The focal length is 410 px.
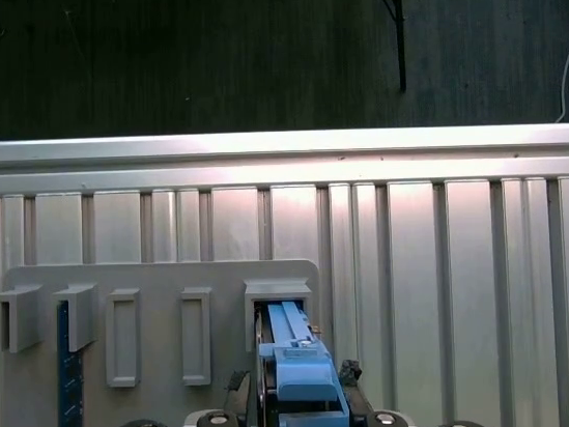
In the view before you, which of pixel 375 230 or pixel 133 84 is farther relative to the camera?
pixel 133 84

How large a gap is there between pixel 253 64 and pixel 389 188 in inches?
36.50

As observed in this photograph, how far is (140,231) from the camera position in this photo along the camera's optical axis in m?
0.270

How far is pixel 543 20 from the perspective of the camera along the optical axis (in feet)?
3.860

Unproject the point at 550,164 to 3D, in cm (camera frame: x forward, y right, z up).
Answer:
(28.8, 18.3, 3.4)

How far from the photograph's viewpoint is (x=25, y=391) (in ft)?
0.845

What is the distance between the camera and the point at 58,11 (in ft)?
3.559

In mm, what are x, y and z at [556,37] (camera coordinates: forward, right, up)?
(1175, 763, 494)

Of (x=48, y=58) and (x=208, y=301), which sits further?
(x=48, y=58)

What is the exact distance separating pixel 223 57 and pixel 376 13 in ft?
1.450

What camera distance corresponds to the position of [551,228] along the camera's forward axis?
0.289 meters

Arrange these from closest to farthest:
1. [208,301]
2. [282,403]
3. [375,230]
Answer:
[282,403] → [208,301] → [375,230]

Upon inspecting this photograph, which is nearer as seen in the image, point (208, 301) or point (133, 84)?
point (208, 301)

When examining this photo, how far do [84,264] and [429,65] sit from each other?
112.1 cm

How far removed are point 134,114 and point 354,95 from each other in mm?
598

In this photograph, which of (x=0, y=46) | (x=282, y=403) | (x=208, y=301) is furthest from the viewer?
(x=0, y=46)

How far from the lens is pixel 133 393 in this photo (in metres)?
0.258

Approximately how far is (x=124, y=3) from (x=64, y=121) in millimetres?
363

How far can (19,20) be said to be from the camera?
1.079 m

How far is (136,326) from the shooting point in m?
0.256

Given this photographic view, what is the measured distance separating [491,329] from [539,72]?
45.46 inches

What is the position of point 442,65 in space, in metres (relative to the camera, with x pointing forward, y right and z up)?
(1.148, 0.436, 0.409)

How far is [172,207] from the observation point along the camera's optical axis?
0.273 metres
